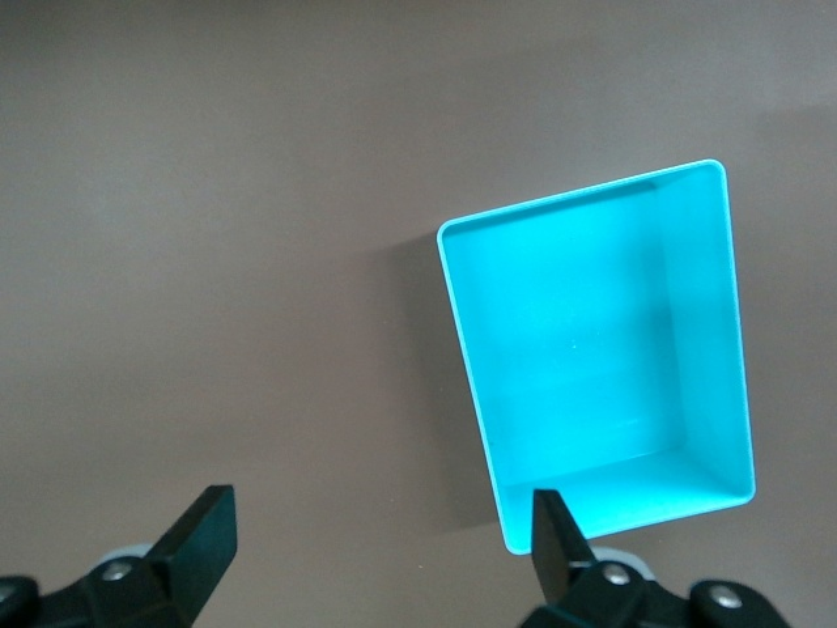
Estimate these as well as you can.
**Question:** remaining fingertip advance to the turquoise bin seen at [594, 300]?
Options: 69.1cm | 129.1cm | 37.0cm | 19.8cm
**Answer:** 37.0cm

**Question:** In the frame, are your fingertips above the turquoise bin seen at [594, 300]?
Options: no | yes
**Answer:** no

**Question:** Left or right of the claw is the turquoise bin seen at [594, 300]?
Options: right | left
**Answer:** right

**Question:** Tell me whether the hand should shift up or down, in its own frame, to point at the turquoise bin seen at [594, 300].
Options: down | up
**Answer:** up

